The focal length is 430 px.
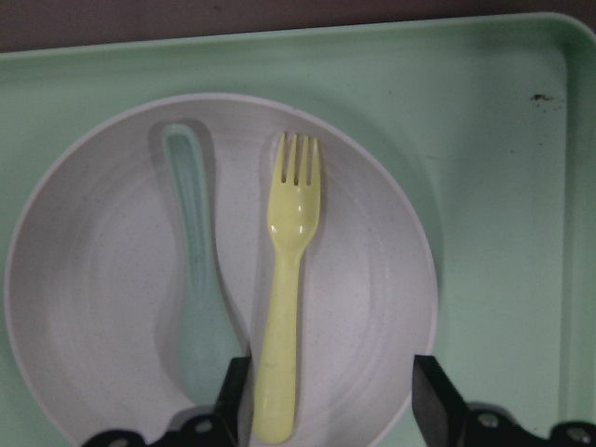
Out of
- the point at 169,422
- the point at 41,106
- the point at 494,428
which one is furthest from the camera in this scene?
the point at 169,422

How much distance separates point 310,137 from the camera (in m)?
0.20

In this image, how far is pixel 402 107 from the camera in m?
0.21

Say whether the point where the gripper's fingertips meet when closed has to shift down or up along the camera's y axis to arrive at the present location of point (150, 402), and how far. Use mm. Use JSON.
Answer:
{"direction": "down", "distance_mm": 38}

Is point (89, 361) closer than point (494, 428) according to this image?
No

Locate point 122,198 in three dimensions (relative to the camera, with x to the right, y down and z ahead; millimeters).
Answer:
(-89, -11, 212)

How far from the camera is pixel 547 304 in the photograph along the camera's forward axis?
0.765 ft

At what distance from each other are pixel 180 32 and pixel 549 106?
18.6cm

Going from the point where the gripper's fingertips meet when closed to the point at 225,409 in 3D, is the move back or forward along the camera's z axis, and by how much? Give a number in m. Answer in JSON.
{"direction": "back", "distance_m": 0.041}

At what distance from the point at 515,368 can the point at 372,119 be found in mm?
158

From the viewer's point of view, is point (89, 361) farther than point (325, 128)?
Yes

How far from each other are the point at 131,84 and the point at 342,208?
118 mm

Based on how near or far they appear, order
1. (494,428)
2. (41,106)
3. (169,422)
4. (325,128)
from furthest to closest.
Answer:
(169,422) → (41,106) → (325,128) → (494,428)

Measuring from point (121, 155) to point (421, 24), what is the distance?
0.15 meters

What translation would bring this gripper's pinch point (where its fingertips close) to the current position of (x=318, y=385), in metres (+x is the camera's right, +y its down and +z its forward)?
(-0.003, 0.030, 0.075)

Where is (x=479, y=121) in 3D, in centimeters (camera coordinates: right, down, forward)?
(8.8, -5.0, 21.6)

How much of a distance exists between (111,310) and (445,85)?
0.670ft

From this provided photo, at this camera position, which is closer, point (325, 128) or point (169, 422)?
point (325, 128)

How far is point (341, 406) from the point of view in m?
0.24

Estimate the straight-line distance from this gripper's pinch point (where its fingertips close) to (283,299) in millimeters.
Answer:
64

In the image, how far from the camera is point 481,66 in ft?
0.70

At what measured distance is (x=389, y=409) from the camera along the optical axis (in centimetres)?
22.2

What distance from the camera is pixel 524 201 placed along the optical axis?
0.734 ft

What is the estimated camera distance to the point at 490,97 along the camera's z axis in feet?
0.70

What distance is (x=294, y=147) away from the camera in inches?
7.94

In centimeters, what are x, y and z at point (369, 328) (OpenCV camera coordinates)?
(3.5, 5.8, 23.1)

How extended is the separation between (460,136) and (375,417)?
152mm
